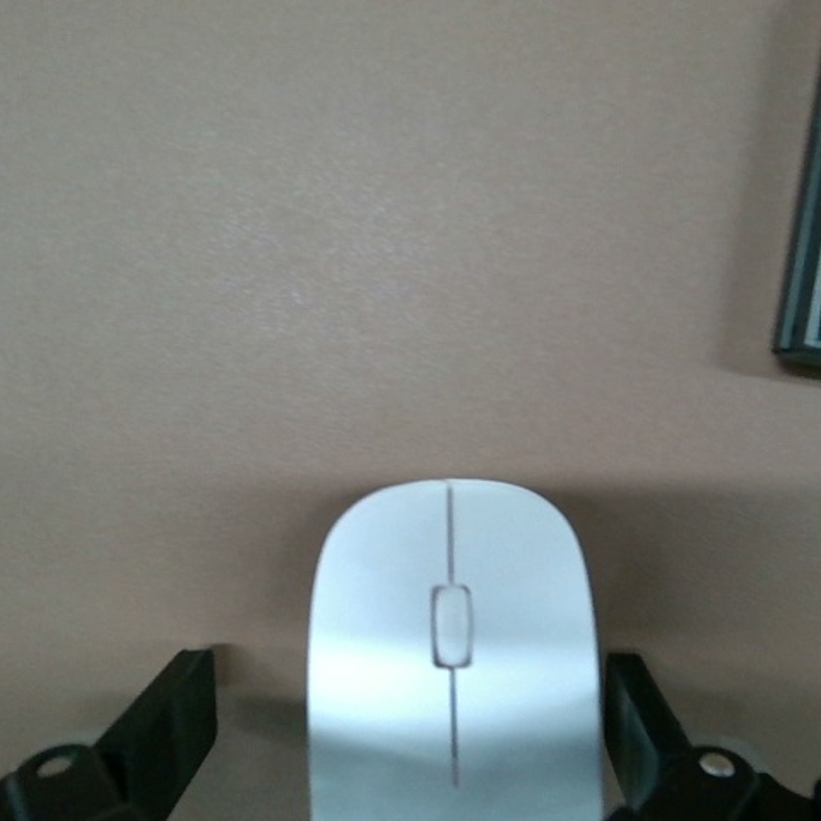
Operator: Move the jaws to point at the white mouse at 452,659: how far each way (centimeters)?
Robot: right by 1.0 centimeters, then up by 2.0 centimeters
